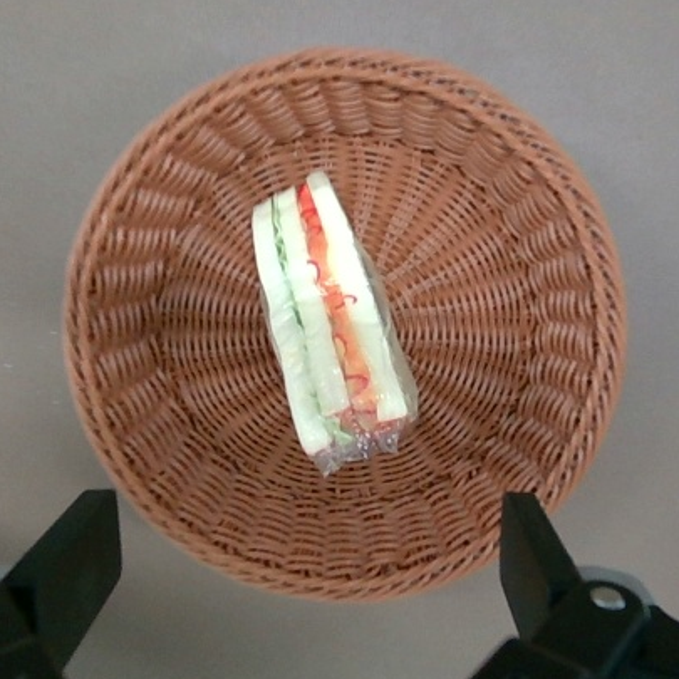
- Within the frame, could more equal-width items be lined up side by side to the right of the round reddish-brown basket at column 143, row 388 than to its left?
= yes
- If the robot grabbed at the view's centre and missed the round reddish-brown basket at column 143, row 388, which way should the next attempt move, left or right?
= left
